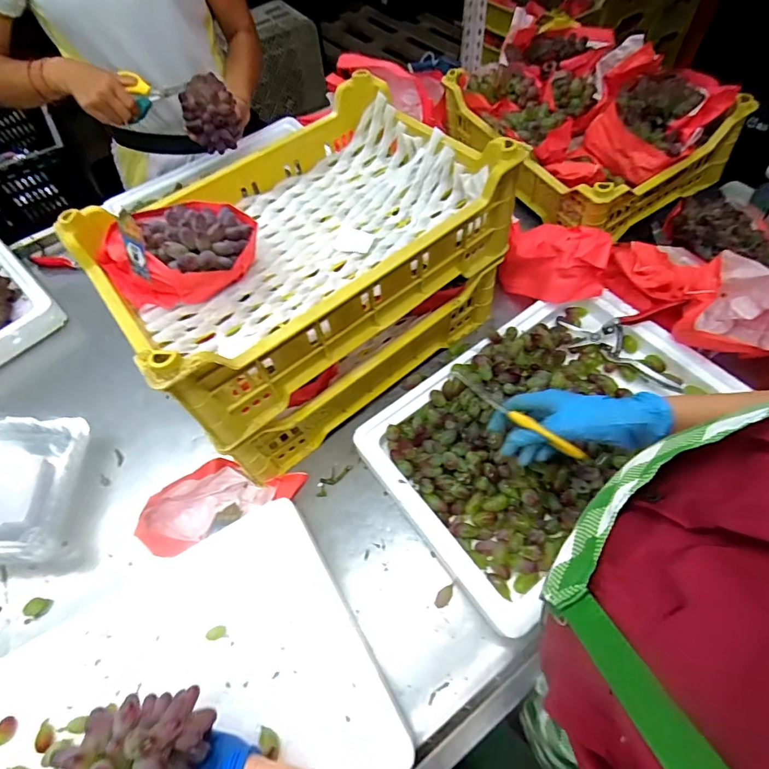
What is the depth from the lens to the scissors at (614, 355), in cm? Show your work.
Edges: (567, 346), (684, 391)
Physical span across the view ≈ 18.1 cm
Apparent span = √((684 - 567)² + (391 - 346)²) = 125 px
Focal length ≈ 430 px
Depth = focal length × physical span / apparent span = 430 × 18.1 / 125 = 62.3 cm
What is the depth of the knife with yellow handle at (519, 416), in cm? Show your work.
Edges: (452, 375), (586, 459)
Physical span across the view ≈ 16.8 cm
Apparent span = √((586 - 452)² + (459 - 375)²) = 158 px
Depth = focal length × physical span / apparent span = 430 × 16.8 / 158 = 45.7 cm
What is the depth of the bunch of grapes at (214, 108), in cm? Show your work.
Edges: (200, 74), (220, 154)
Physical span across the view ≈ 14.1 cm
Apparent span = √((220 - 200)² + (154 - 74)²) = 82 px
Depth = focal length × physical span / apparent span = 430 × 14.1 / 82 = 73.9 cm
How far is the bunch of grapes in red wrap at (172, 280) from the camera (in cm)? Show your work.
Edges: (97, 262), (257, 226)
Physical span across the view ≈ 19.5 cm
Apparent span = √((257 - 97)² + (262 - 226)²) = 164 px
Depth = focal length × physical span / apparent span = 430 × 19.5 / 164 = 51.1 cm
